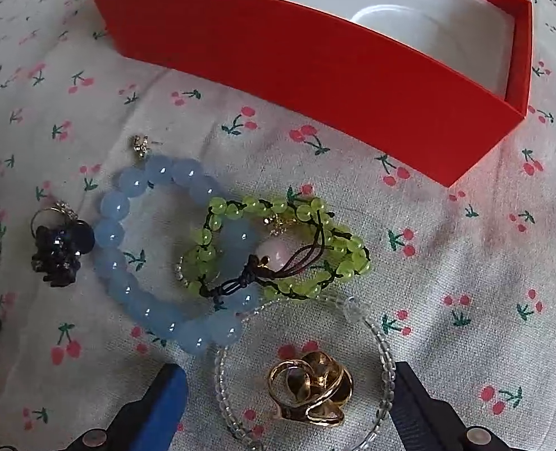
What's the range from the camera to the small gold earring near x=140, y=145 in m?

0.133 m

How far back from the lens is the open red box near x=314, y=70 in m?

0.112 m

Which sits in front relative to the camera, the spot at x=180, y=187 or the spot at x=360, y=332?

the spot at x=360, y=332

Does the camera see the spot at x=236, y=394 from a shorter distance than the spot at x=492, y=181?

yes

Which of these is closer to the viewer: the spot at x=56, y=47 or the spot at x=12, y=306?

the spot at x=12, y=306

depth of the spot at x=349, y=311
[m]

0.111 m

how far is the spot at x=236, y=394 from the small gold earring near x=140, y=145 in real life
[m]

0.103 m

